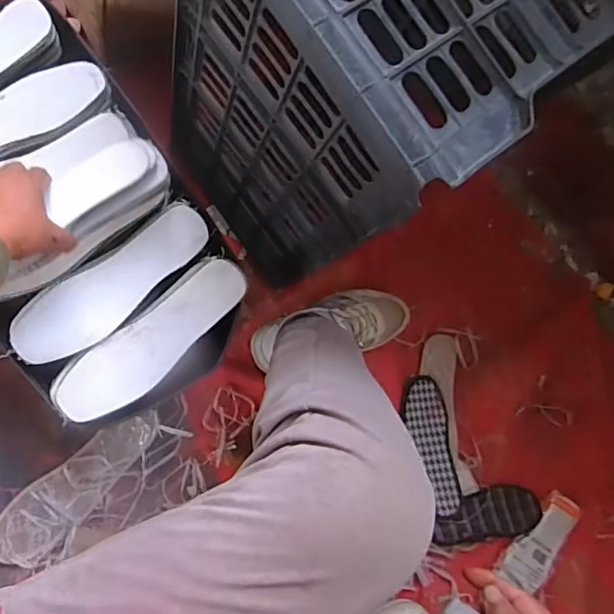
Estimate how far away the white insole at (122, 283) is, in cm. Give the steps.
Opposite edges: (15, 356), (206, 225)
Real size ≈ 24.8 cm
Size in the image = √((206 - 15)² + (356 - 225)²) = 232 px
Focal length ≈ 520 px
Depth = focal length × real size / size in the image = 520 × 24.8 / 232 = 55.6 cm
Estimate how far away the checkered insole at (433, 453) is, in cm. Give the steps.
Opposite edges: (412, 377), (456, 511)
Real size ≈ 21.3 cm
Size in the image = √((456 - 412)² + (511 - 377)²) = 141 px
Depth = focal length × real size / size in the image = 520 × 21.3 / 141 = 78.6 cm
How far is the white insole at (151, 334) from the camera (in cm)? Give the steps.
Opposite edges: (61, 416), (244, 274)
Real size ≈ 24.9 cm
Size in the image = √((244 - 61)² + (416 - 274)²) = 232 px
Depth = focal length × real size / size in the image = 520 × 24.9 / 232 = 55.8 cm
